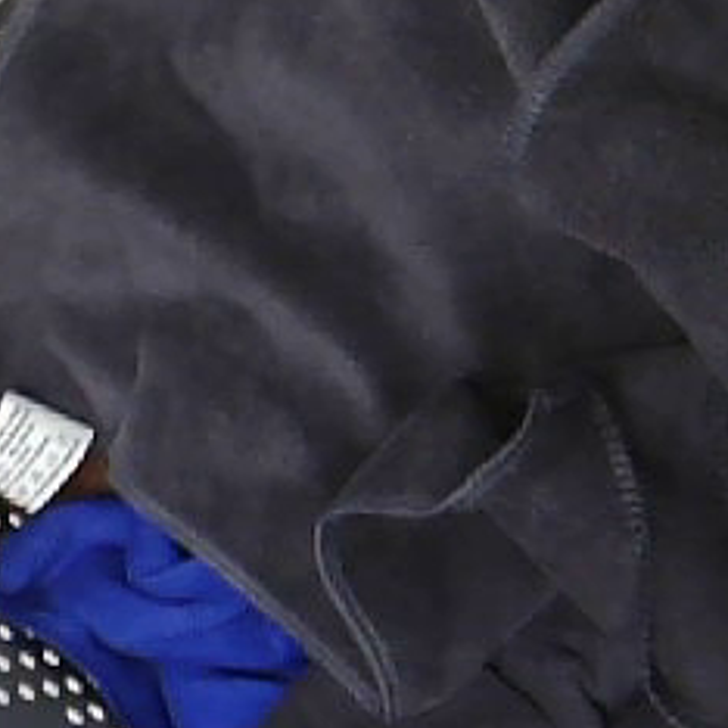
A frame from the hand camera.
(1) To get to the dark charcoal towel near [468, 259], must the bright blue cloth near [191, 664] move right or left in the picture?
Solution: Right.
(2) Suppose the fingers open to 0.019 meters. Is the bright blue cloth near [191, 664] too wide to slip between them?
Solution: Yes.
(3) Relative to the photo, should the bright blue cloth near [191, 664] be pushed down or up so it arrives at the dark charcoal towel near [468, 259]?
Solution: Up.
